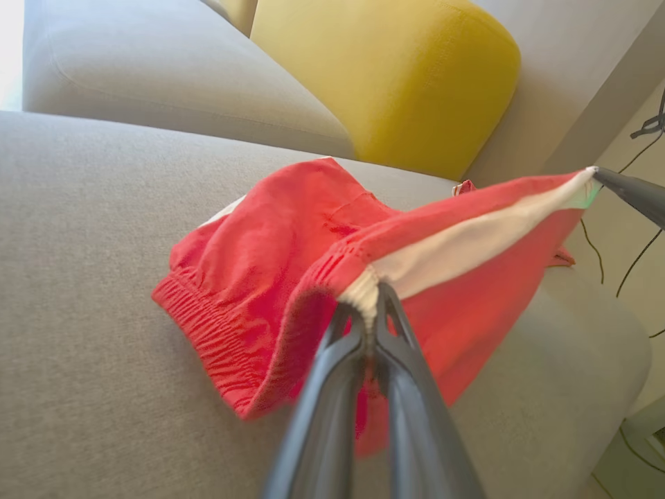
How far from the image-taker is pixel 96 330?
17.8cm

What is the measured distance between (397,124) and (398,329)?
0.769 m

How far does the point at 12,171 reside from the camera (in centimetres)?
24.6

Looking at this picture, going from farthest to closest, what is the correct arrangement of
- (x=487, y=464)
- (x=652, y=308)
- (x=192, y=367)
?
(x=652, y=308) → (x=487, y=464) → (x=192, y=367)

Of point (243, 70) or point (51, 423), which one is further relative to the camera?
point (243, 70)

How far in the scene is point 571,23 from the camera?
0.718 m

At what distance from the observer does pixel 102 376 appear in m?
0.163

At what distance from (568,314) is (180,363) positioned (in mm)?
456

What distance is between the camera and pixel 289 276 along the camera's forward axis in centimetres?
20.9

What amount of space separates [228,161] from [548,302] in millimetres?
421

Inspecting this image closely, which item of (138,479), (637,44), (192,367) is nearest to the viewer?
(138,479)

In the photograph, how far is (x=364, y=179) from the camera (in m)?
0.470

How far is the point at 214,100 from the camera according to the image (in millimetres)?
605

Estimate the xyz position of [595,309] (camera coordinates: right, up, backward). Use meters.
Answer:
(0.404, -0.092, -0.473)

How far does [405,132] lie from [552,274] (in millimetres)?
461

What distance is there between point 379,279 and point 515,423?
237mm

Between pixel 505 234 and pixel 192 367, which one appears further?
pixel 192 367

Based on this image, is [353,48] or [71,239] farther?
[353,48]

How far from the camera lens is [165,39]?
28.47 inches

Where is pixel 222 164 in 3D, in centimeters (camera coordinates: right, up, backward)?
(-11.0, 8.6, -35.9)

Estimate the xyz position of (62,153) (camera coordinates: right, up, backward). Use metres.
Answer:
(-0.212, 0.076, -0.283)

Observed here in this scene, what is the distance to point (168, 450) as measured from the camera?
0.151 metres

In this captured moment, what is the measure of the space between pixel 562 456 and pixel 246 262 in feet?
0.984
